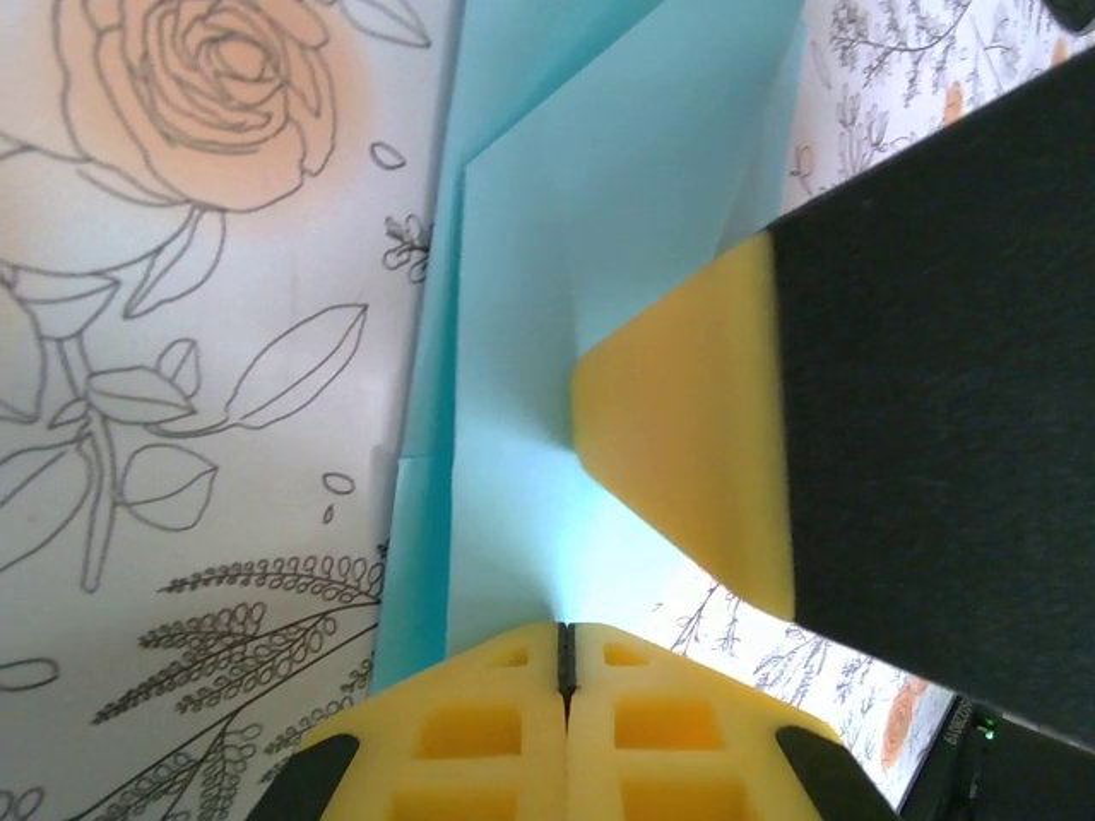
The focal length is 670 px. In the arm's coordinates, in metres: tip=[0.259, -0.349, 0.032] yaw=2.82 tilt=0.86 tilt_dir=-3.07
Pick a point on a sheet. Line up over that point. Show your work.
Sheet: pixel (580, 223)
Going straight down, the gripper lands at: (498, 623)
Gap right in the image ~ 0.019 m
Gap up in the image ~ 0.061 m
Image right, in the arm's axes = (cos(yaw), sin(yaw)) = (cos(2.82), sin(2.82)) = (-0.949, 0.316)
Image up, in the arm's axes = (-sin(yaw), cos(yaw)) = (-0.316, -0.949)
Move = gap right * image right + gap up * image up = 0.019 * (-0.949, 0.316) + 0.061 * (-0.316, -0.949) = (-0.037, -0.052) m
Target = tip + move = (0.259, -0.349) + (-0.037, -0.052) = (0.222, -0.401) m
Length of the move = sqrt((-0.037)**2 + (-0.052)**2) = 0.064 m
Lined up before the move (within 0.02 m)? 0.064 >= 0.02, so no
